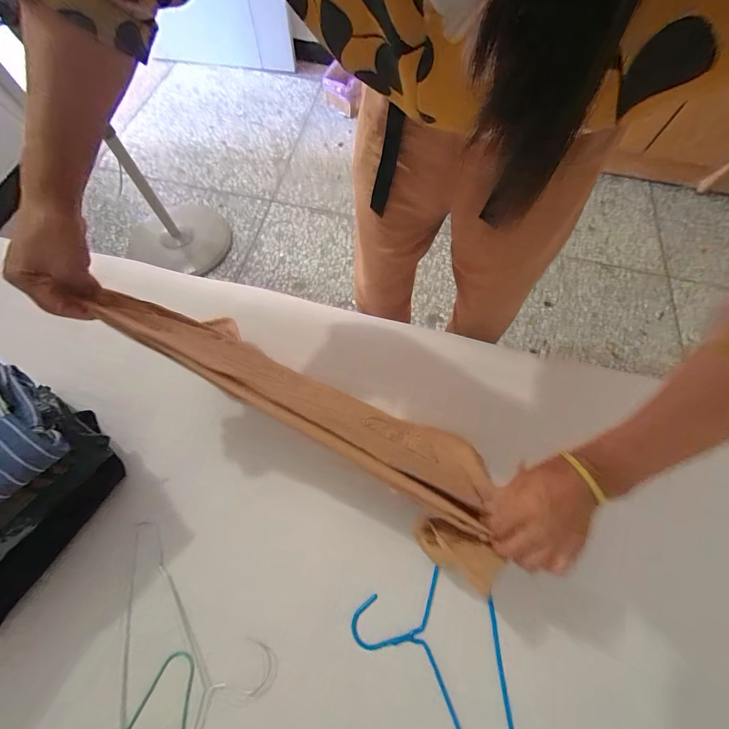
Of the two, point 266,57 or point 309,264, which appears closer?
point 309,264

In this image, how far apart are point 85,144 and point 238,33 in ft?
5.70

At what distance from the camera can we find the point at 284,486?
1.681 ft

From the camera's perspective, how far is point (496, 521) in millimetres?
324

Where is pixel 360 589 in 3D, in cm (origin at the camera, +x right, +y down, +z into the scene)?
(-0.6, 32.9, 46.7)

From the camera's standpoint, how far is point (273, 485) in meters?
0.51

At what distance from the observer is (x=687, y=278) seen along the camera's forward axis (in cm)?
121.3

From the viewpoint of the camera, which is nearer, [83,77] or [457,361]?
[83,77]

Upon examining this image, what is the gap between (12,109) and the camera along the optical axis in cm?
118.6

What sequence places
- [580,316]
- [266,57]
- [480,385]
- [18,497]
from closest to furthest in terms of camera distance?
1. [18,497]
2. [480,385]
3. [580,316]
4. [266,57]

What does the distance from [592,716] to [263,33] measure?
2.44m

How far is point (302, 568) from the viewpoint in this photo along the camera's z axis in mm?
470

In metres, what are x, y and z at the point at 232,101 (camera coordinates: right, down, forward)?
(-0.638, -1.275, 1.549)

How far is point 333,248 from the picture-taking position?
1.27 metres

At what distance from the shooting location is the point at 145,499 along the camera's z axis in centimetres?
51.7

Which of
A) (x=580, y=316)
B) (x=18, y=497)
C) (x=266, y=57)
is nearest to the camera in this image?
(x=18, y=497)

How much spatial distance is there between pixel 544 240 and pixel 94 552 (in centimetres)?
83.9

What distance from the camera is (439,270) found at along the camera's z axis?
124.1 centimetres

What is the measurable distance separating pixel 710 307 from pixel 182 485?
1.68m

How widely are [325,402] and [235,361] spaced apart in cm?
13.0

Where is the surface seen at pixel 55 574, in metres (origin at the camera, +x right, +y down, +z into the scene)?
(-0.452, 0.308, 0.468)

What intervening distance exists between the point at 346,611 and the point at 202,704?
0.21 metres
